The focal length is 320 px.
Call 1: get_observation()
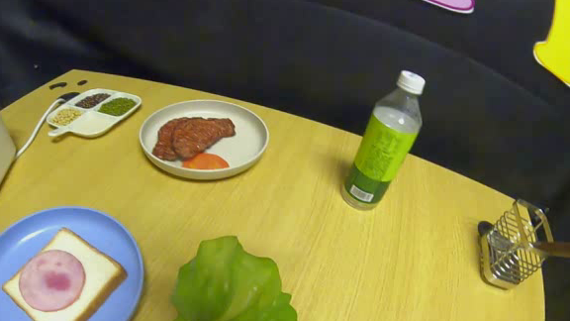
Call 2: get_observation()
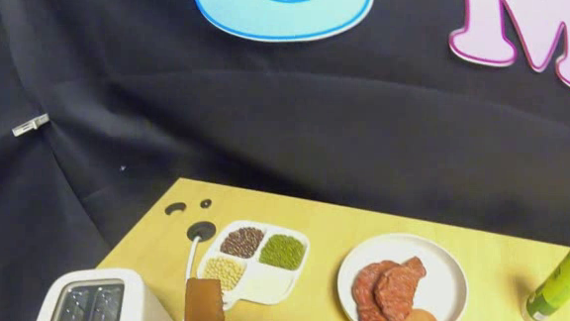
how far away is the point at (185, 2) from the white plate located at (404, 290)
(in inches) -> Roughly 24.9 inches in a straight line.
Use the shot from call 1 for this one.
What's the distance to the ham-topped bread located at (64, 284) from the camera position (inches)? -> 9.6 inches or so.
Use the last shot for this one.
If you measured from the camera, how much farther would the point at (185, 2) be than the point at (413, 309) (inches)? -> Looks like 4.0 inches.
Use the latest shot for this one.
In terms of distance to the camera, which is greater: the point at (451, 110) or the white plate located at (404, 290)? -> The point at (451, 110), it's more distant.
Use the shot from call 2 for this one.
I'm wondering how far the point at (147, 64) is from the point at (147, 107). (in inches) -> roughly 4.8 inches
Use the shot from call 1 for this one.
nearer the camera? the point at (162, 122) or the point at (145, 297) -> Should be the point at (145, 297).
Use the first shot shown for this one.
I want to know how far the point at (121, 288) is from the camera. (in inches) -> It's roughly 10.8 inches from the lens.
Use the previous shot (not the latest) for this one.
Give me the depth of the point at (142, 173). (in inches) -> Depth: 17.0 inches.
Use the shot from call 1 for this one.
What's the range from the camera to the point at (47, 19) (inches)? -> The point at (47, 19) sits about 25.8 inches away.
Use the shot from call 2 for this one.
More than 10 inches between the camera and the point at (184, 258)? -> Yes
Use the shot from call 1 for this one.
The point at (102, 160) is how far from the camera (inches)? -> That's 17.4 inches.
